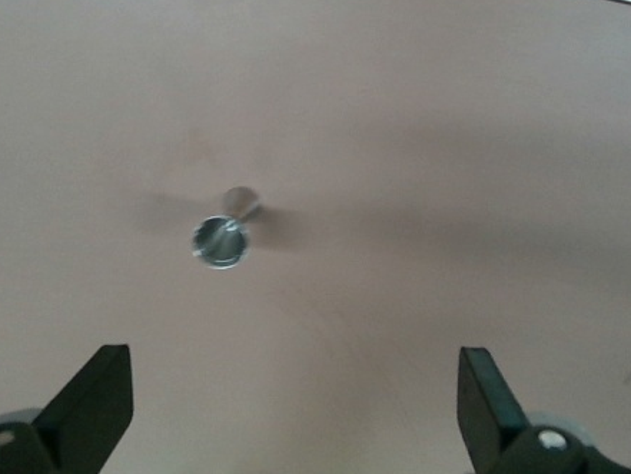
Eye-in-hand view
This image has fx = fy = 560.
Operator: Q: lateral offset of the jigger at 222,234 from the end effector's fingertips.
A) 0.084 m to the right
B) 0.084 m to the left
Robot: B)
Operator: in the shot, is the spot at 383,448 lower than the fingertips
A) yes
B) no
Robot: A)
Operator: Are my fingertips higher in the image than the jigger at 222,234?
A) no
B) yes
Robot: A)
